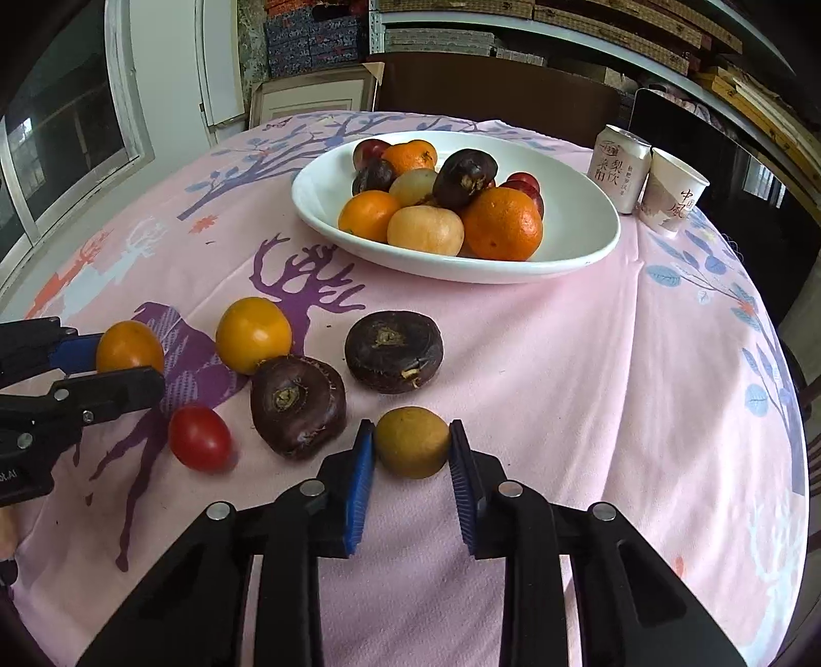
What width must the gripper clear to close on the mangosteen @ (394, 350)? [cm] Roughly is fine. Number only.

4

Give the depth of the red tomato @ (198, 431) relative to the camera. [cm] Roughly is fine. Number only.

10

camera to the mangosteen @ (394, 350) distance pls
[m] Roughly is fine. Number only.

0.13

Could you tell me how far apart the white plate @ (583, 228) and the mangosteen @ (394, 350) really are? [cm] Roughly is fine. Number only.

18

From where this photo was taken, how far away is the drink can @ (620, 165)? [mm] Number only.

222

